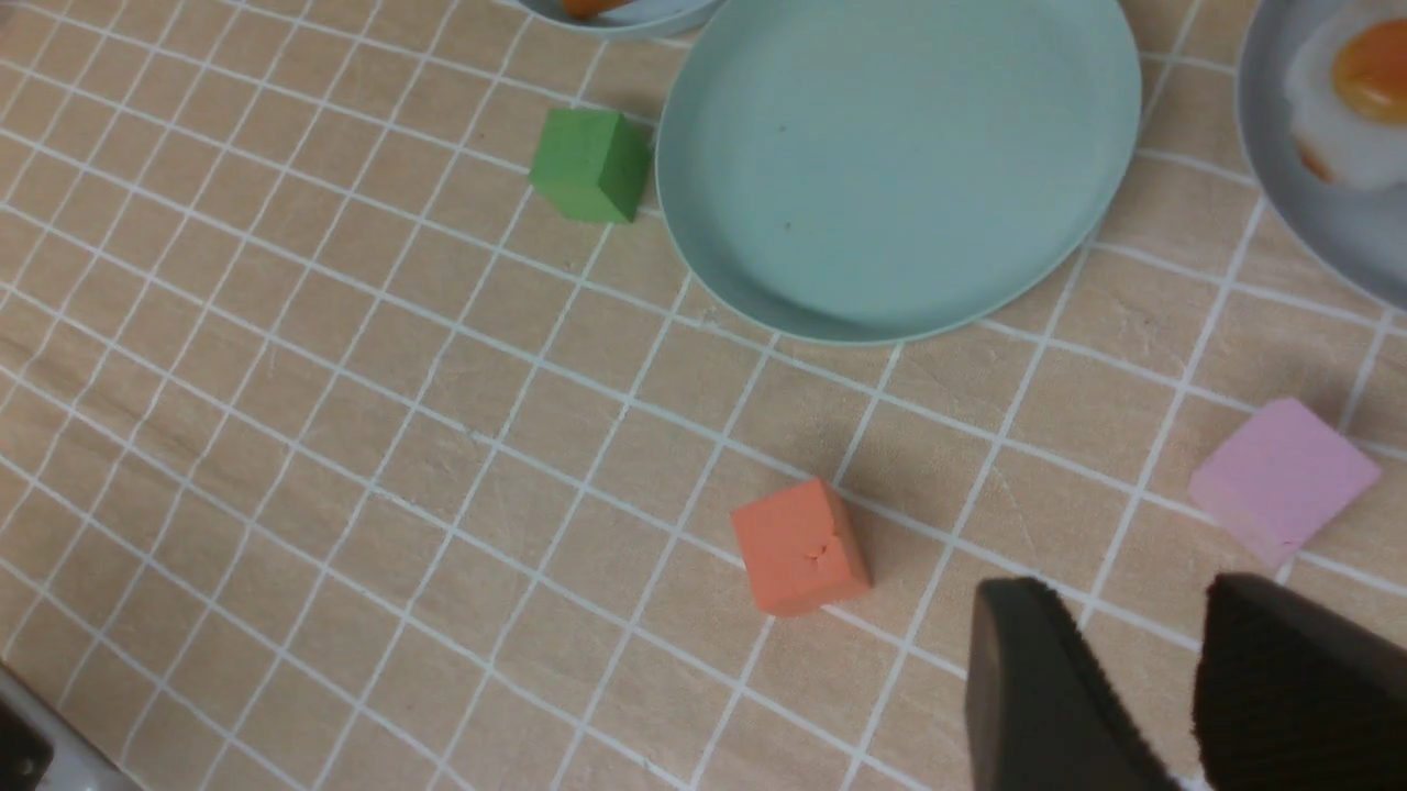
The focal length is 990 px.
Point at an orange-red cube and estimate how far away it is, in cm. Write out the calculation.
Position in the image: (804, 561)
Edge pixels: (778, 492), (818, 607)
Size in the image = √((818 − 778)² + (607 − 492)²) = 122 px
Real size ≈ 4.1 cm
Depth = focal length × real size / size in the image = 990 × 4.1 / 122 = 33.3 cm
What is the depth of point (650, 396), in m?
0.406
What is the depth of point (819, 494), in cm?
33.4
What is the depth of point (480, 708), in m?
0.391
